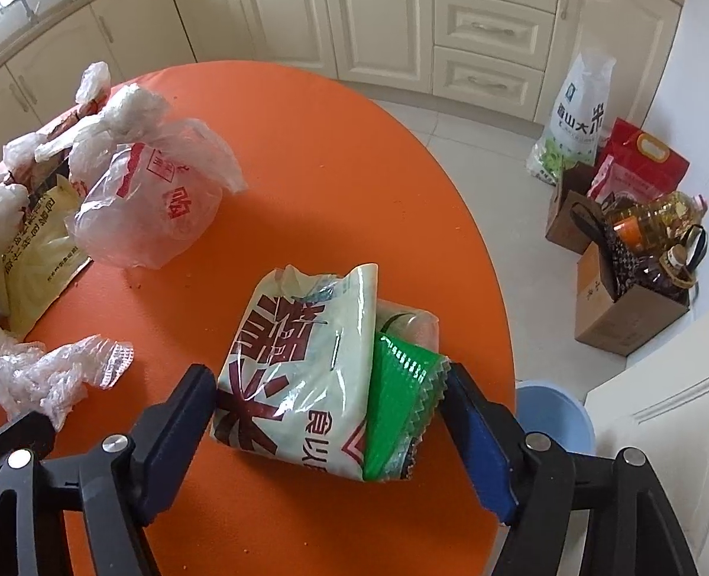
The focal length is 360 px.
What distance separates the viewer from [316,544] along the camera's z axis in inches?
3.77

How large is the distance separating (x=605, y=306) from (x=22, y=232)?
0.932m

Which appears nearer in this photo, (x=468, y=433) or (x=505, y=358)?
(x=468, y=433)

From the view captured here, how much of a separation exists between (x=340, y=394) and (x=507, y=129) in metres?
1.374

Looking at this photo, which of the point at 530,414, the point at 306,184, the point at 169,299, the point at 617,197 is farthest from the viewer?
the point at 617,197

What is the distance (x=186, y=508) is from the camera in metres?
0.101

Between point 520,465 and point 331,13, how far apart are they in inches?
55.54

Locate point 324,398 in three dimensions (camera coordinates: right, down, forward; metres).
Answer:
(-0.008, 0.032, 0.101)

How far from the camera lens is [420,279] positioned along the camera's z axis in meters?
0.141

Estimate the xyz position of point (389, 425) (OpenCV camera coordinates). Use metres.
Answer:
(0.010, 0.038, 0.096)

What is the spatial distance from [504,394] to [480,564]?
60mm

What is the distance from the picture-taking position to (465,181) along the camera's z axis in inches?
42.68

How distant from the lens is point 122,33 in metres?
0.984

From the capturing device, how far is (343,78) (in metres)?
1.293

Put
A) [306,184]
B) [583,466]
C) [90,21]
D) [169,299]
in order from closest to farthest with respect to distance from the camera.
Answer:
[583,466] → [169,299] → [306,184] → [90,21]

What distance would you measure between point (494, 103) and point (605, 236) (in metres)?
0.722

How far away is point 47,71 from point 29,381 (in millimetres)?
1419

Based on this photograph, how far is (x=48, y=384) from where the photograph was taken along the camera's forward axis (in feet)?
0.342

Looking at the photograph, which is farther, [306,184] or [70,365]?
[306,184]

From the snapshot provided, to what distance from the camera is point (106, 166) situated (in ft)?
0.421

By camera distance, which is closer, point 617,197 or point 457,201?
point 457,201

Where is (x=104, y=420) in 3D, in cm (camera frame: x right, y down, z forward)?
(-10.1, 5.6, 11.8)

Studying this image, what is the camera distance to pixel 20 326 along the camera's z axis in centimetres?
14.1
